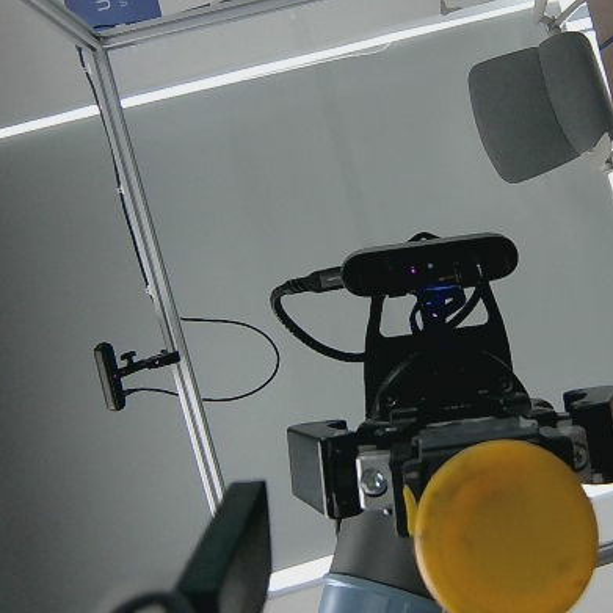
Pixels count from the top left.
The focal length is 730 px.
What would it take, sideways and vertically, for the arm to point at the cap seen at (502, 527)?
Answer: right by 0.3 inches and down by 0.6 inches
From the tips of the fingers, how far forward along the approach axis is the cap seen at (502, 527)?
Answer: 0.6 inches
